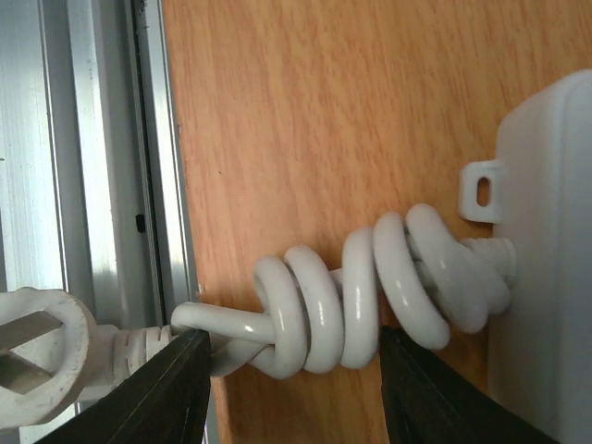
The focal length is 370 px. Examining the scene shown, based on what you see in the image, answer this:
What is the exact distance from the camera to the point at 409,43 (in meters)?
0.102

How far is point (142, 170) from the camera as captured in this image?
0.118 metres

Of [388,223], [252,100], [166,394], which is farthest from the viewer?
[252,100]

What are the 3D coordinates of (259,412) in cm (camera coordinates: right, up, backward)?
(-1.0, -5.6, -10.4)

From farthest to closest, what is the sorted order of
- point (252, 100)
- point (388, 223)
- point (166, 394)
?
point (252, 100)
point (388, 223)
point (166, 394)

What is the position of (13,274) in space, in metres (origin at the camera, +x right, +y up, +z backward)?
(-0.089, -0.018, -0.114)

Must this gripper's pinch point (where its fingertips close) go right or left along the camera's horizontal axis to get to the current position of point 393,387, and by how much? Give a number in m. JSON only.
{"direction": "right", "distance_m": 0.023}

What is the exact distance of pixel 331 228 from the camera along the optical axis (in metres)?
0.103

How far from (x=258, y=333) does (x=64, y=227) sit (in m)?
0.073

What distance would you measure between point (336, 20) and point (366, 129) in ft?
0.109

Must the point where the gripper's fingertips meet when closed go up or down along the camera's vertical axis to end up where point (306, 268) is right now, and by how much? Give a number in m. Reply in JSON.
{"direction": "up", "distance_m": 0.022}

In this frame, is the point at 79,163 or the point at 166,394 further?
the point at 79,163

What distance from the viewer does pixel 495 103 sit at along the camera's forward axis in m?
0.098

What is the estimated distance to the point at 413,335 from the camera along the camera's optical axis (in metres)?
0.076

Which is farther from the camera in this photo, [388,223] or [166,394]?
[388,223]

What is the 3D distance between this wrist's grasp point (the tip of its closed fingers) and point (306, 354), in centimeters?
1.1

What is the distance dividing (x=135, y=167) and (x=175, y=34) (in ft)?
0.142

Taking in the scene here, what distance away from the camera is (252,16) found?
0.108 meters

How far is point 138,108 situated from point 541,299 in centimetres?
12.4

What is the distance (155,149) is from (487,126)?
0.327 feet

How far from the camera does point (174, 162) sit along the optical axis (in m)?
0.116

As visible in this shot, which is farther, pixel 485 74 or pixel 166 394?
pixel 485 74

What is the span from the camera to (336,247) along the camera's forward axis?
10.3 cm

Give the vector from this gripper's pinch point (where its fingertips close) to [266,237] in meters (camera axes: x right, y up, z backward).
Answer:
(-0.008, 0.029, -0.010)

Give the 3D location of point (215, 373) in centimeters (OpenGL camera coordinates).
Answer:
(-2.0, -4.0, -9.5)

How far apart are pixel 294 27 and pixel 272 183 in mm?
47

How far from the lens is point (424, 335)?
0.245ft
